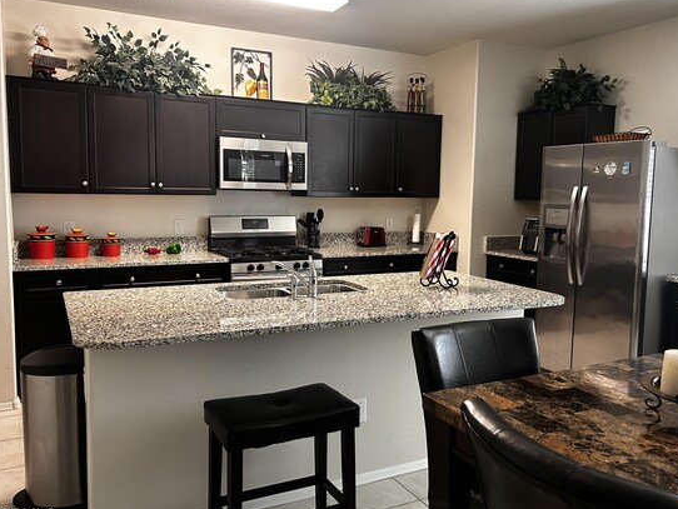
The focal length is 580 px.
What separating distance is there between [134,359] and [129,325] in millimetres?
205

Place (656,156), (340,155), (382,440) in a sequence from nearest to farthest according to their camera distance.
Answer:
(382,440) < (656,156) < (340,155)

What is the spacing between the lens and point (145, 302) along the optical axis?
2.58 metres

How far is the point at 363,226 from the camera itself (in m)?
5.45

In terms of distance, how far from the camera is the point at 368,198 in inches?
214

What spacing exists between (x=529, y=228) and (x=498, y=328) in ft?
9.84

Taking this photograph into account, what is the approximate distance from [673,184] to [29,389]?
3.77m

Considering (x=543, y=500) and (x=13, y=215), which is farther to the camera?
(x=13, y=215)

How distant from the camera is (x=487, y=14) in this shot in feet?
13.5

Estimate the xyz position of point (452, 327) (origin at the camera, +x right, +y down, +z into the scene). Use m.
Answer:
(0.38, 0.24, 1.91)

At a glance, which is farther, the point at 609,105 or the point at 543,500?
the point at 609,105

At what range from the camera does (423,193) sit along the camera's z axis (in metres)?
5.34

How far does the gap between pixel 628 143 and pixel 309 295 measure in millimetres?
2326

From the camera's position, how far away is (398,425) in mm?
2866

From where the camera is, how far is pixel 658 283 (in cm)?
367

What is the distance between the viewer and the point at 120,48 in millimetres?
4137

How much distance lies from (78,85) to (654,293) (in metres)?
4.09

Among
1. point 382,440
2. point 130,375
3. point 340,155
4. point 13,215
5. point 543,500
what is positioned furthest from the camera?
point 340,155

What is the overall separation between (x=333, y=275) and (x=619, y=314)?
2126 mm

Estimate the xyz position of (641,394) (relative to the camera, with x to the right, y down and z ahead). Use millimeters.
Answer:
(873, 404, 1656)

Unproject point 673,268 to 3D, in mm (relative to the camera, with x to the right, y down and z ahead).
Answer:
(2180, 90, 3712)

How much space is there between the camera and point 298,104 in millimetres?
4737

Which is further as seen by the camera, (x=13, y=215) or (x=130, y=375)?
(x=13, y=215)
